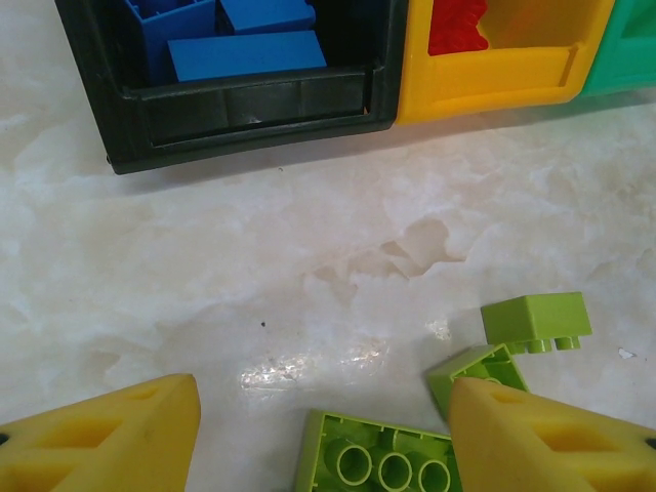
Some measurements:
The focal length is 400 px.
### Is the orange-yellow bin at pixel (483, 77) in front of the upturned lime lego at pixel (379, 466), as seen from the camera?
nope

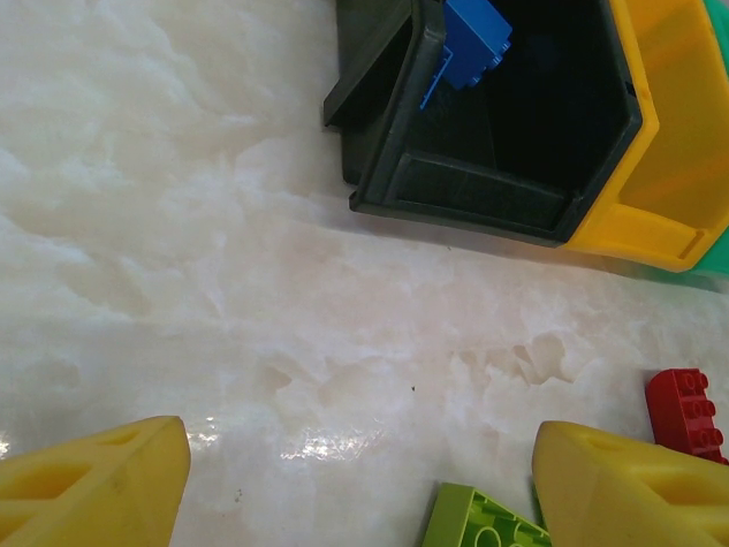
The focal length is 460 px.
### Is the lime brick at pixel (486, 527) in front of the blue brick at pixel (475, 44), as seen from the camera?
yep

